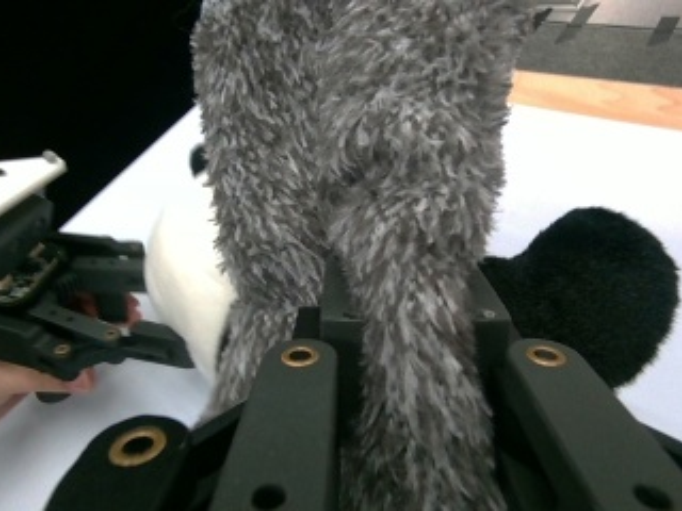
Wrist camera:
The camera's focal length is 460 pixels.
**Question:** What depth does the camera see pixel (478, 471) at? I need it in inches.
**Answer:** Maybe 2.8 in.

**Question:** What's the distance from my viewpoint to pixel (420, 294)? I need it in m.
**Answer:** It's 0.077 m away.

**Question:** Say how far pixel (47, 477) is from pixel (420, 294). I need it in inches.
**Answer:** Estimated: 13.5 in.

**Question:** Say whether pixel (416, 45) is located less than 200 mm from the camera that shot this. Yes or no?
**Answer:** Yes

